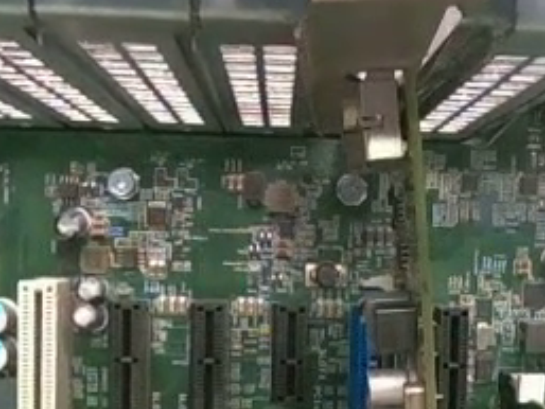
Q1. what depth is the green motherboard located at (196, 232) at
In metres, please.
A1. 0.22 m

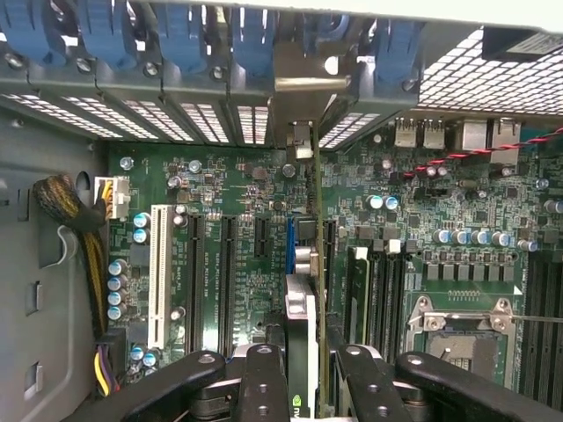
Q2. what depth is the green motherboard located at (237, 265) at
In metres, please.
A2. 0.22 m

